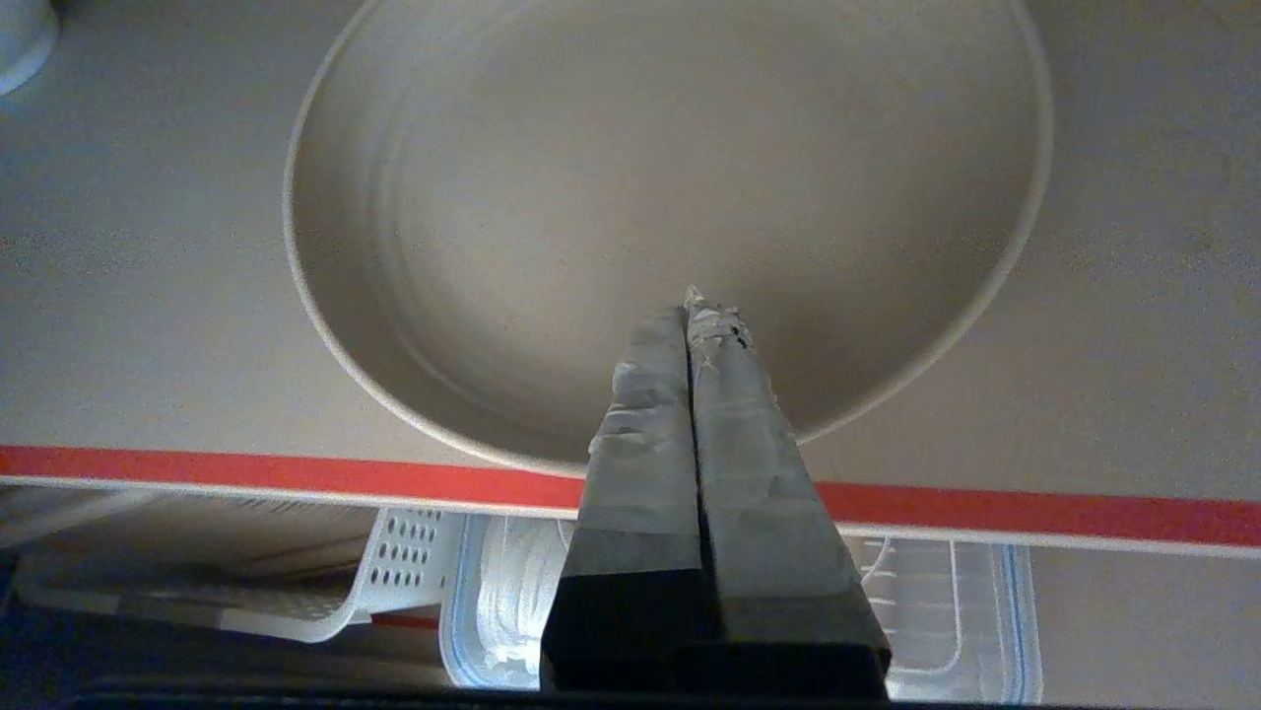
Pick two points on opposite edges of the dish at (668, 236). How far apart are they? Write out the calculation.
Physical size: about 18.8 cm
Edges: (285, 236), (1028, 236)
Apparent size = 1028 - 285 = 743 px
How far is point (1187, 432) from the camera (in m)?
0.147
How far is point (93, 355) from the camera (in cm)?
21.2
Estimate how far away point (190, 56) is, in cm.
25.6
